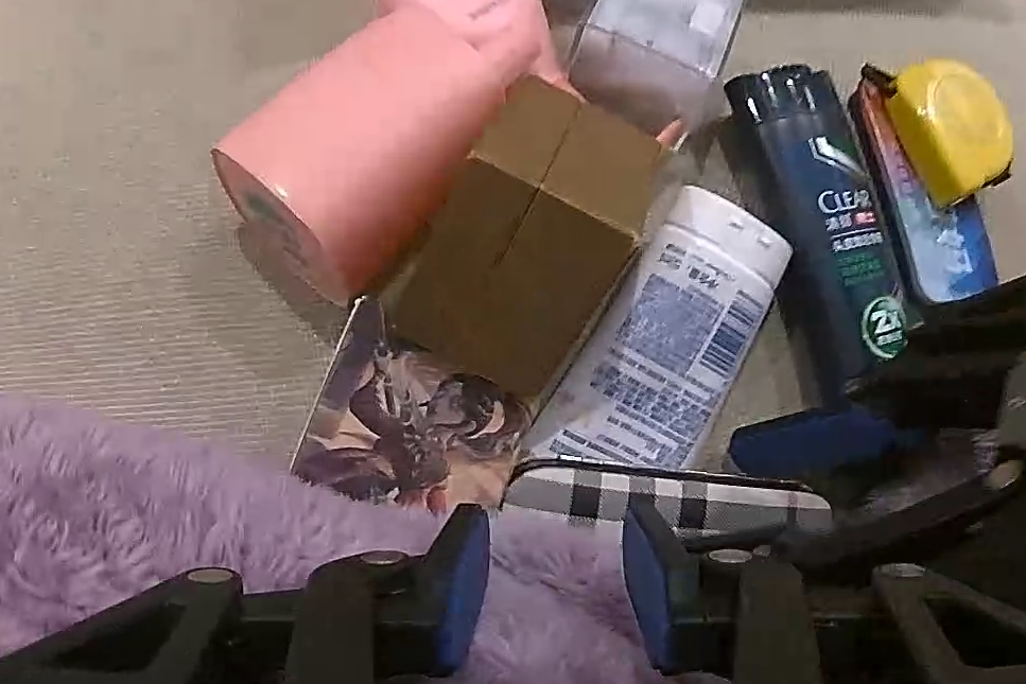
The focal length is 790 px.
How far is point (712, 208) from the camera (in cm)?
22.5
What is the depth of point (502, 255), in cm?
18.0
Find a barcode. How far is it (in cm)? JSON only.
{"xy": [741, 320], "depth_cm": 22.8}
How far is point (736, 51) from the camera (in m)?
0.292
